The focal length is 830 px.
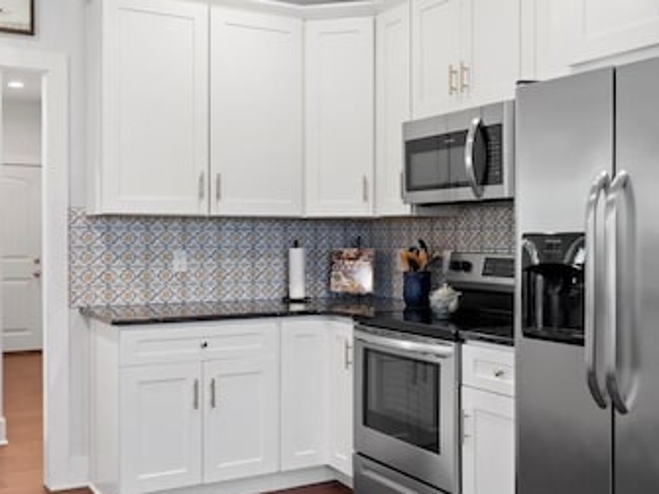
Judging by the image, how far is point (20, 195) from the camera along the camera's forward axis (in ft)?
29.9

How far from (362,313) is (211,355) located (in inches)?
28.6

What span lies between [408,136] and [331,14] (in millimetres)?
882

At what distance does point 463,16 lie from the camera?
3.63m

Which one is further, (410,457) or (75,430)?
(75,430)

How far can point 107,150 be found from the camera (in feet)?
13.0

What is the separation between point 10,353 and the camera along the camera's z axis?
29.7 ft

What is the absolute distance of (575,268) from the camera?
2371 mm

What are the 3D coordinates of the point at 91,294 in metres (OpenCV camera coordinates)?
(-1.20, 0.24, 4.24)

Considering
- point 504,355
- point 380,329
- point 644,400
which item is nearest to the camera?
point 644,400

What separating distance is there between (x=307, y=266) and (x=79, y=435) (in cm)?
151

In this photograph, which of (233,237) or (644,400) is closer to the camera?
(644,400)

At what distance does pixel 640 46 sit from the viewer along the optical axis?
2.40m

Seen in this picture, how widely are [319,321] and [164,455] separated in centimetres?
96

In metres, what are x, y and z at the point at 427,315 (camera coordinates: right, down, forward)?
(0.44, 0.31, 3.72)

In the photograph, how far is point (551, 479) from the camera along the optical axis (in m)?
2.43

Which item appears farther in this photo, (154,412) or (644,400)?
(154,412)

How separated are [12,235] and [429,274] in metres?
6.41

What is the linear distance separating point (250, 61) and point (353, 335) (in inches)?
59.1

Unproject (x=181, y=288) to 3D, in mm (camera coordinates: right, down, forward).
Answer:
(-783, 220, 4451)

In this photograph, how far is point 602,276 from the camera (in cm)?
218

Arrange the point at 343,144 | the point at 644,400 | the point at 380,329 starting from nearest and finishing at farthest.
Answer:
the point at 644,400 < the point at 380,329 < the point at 343,144

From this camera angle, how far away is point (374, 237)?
488cm
